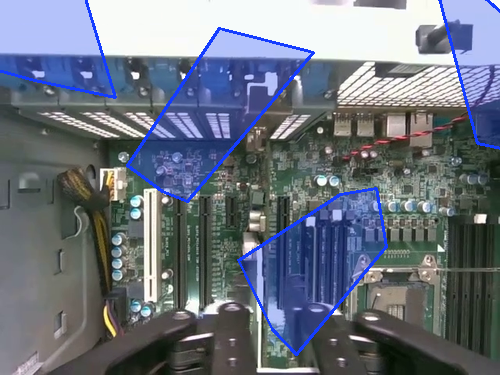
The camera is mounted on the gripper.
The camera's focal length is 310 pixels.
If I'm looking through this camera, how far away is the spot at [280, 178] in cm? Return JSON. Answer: {"estimate_cm": 24.7}
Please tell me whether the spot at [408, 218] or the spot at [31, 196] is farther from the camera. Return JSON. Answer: {"estimate": "spot at [408, 218]"}
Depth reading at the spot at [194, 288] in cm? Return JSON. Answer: {"estimate_cm": 24.4}
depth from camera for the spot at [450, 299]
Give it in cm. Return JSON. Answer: {"estimate_cm": 25.4}
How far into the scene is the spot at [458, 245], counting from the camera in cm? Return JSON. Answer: {"estimate_cm": 25.3}
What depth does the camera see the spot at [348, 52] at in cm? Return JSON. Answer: {"estimate_cm": 9.7}
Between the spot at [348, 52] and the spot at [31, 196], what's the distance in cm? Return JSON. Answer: {"estimate_cm": 16.4}
